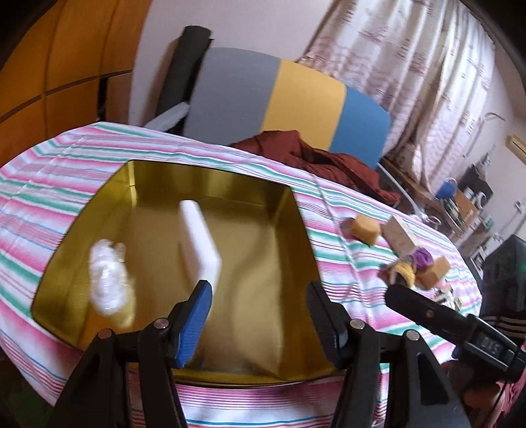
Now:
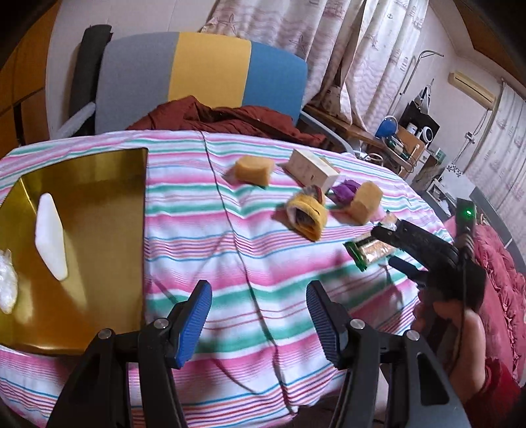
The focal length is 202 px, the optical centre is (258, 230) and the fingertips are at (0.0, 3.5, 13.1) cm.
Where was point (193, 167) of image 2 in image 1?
[317, 213]
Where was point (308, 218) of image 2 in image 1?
[404, 282]
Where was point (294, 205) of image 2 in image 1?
[397, 269]
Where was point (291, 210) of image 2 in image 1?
[393, 273]
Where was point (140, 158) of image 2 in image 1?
[279, 194]
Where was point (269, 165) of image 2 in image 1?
[378, 228]
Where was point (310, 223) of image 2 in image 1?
[403, 286]
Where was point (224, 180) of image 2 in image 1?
[340, 232]
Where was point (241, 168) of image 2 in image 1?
[359, 226]
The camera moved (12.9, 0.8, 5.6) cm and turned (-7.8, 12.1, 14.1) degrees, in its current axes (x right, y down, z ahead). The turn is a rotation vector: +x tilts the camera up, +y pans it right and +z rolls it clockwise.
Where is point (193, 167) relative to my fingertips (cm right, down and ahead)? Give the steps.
In image 1: (317, 213)
Lens distortion: too large to triangulate
Depth by eye ≈ 32.8 cm
Right of the camera ≈ -11.2 cm
Down from the camera ≈ -11.0 cm
From the fingertips = (right, down, depth) - fingertips = (-11.2, -11.0, 32.8) - (0.0, 3.5, 13.1) = (-11.2, -14.5, 19.7) cm
If I closed now, would that point be between the fingertips? no
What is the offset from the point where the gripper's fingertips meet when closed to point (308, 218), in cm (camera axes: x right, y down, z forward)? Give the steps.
In image 1: (404, 282)
Lens distortion: too large to triangulate
Depth by eye ≈ 27.8 cm
Right of the camera ≈ 7.1 cm
Down from the camera ≈ -1.7 cm
From the fingertips = (right, down, depth) - fingertips = (7.1, -1.7, 27.8) - (0.0, 3.5, 13.1) = (7.1, -5.2, 14.7) cm
If I closed now, would that point be between the fingertips? no
